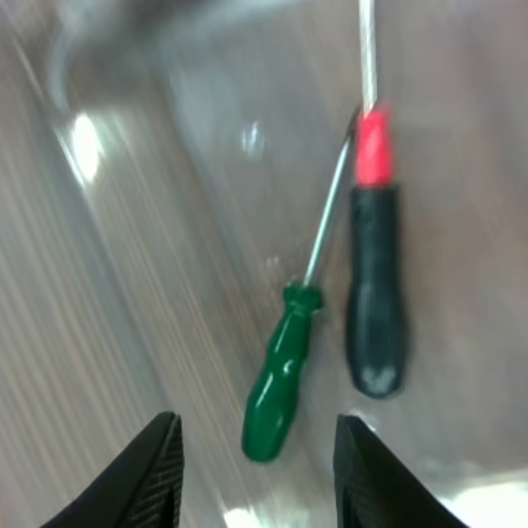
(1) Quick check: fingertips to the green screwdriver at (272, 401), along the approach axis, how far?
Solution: Around 0.077 meters
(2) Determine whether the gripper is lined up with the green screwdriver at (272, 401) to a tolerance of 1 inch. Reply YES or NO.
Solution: NO
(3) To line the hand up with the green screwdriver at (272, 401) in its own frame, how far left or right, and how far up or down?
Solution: 0.004 meters to the right / 0.057 meters down
